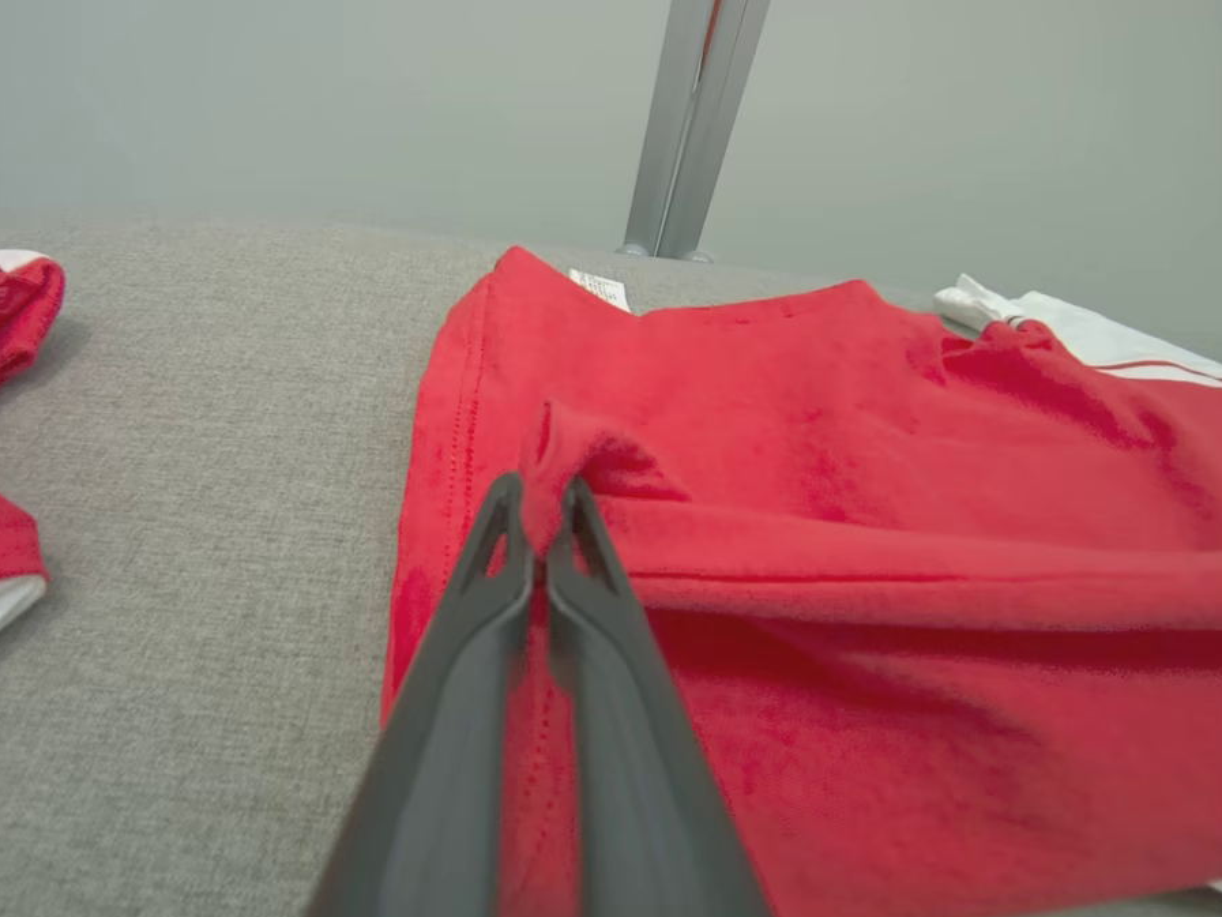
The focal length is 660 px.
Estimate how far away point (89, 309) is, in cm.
25.2
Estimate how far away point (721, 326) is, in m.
0.263
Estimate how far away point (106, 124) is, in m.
0.597
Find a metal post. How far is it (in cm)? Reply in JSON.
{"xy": [694, 124], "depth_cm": 57.7}
